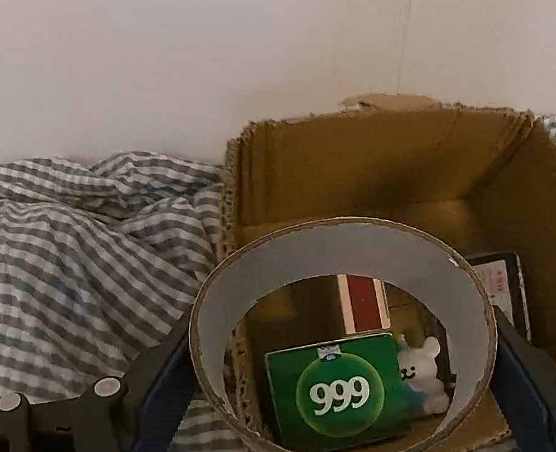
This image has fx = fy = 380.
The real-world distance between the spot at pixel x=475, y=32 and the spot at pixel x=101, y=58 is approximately 41 cm.
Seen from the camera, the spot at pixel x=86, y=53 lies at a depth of 34 cm.
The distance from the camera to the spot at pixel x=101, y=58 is 35 cm.
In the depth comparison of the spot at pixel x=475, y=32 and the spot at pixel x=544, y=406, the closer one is the spot at pixel x=544, y=406.
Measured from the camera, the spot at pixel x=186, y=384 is 9 cm away.
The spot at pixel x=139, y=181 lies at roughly 39 cm from the camera.
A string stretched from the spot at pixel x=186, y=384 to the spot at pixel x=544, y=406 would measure 8 cm.
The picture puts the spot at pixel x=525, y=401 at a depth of 6 cm.
